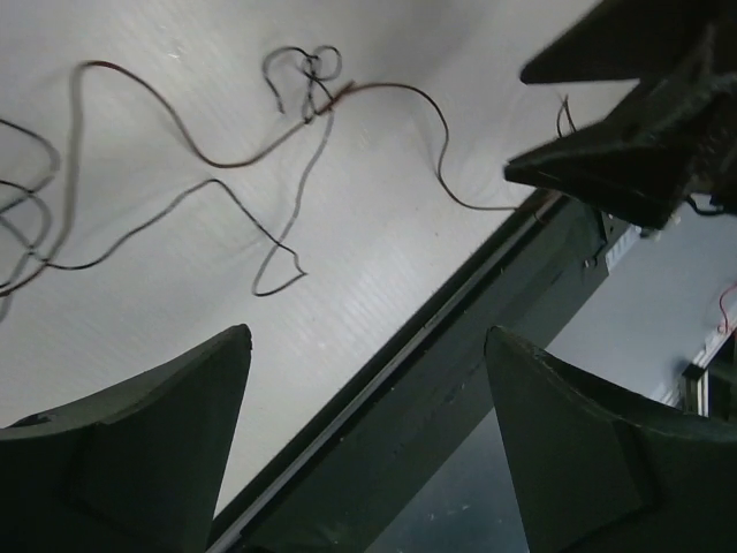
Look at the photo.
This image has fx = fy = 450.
Looking through the camera, the surface at column 627, row 319 is about 55.1 cm away.
Looking through the camera, the surface at column 675, row 51 is about 21.4 cm away.
Looking through the camera, the surface at column 351, row 410 is about 34.3 cm away.
Looking through the camera, the surface at column 8, row 366 is about 20.6 cm away.
Looking through the camera, the surface at column 656, row 279 is about 55.6 cm away.
Looking through the camera, the surface at column 77, row 158 is about 19.3 cm away.
The surface at column 194, row 490 appears at a camera distance of 10.2 cm.
